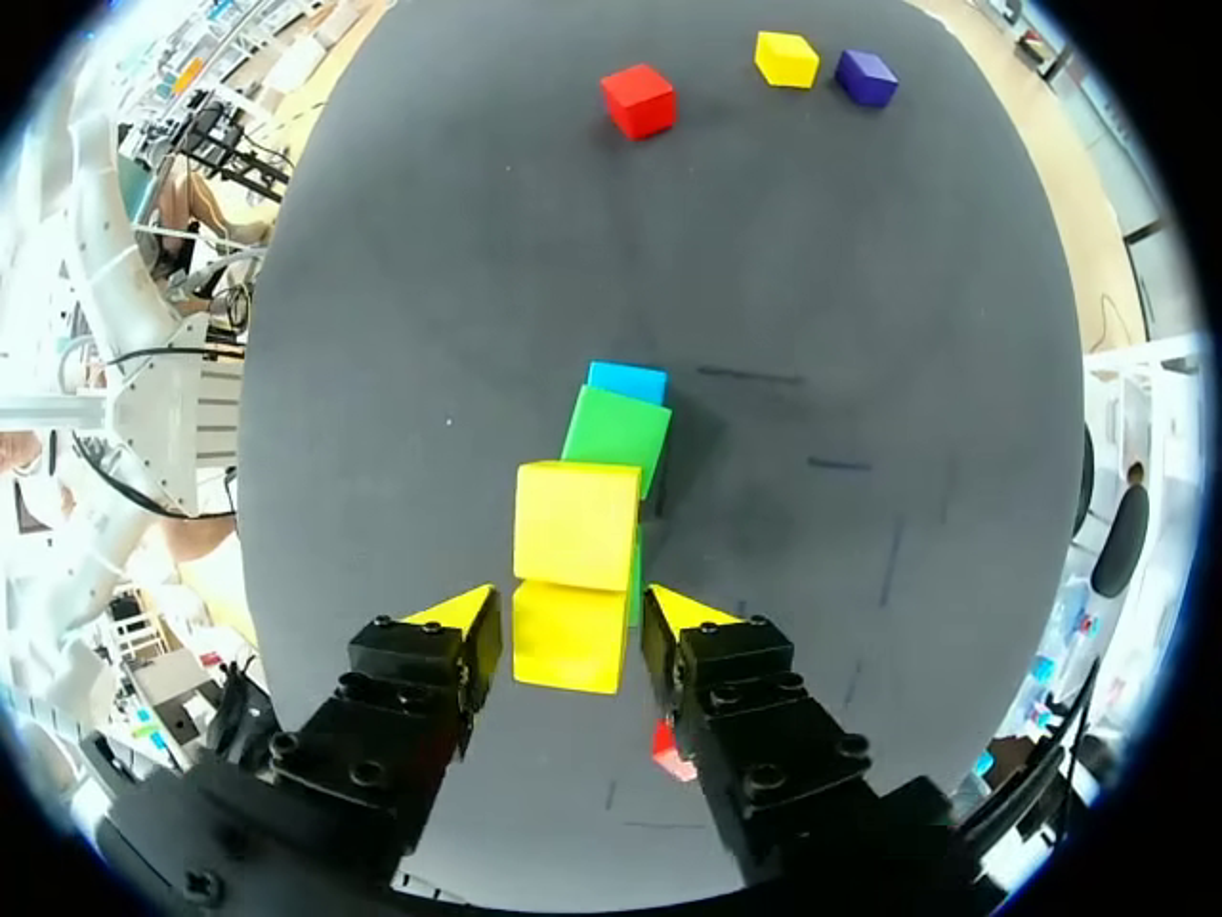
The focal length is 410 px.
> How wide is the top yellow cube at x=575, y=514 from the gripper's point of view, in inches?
Roughly 1 inch
